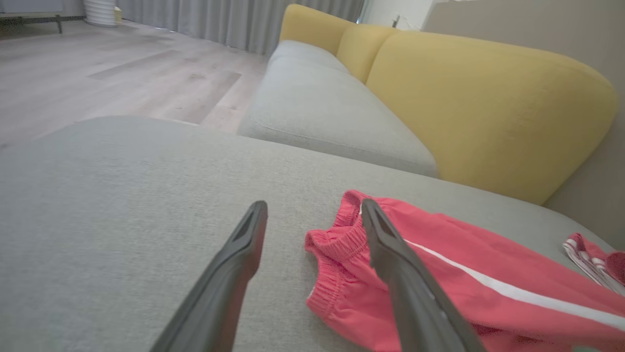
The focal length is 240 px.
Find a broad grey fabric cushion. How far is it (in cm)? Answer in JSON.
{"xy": [129, 191], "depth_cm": 23.3}
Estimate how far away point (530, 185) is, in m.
0.62
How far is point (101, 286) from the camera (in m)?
0.16
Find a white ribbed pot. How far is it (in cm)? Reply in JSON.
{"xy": [96, 16], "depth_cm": 227.9}
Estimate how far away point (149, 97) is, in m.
1.28
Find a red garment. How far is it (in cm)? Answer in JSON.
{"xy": [534, 307], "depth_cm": 17.6}
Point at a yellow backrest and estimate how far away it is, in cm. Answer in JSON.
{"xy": [506, 106], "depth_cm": 55.9}
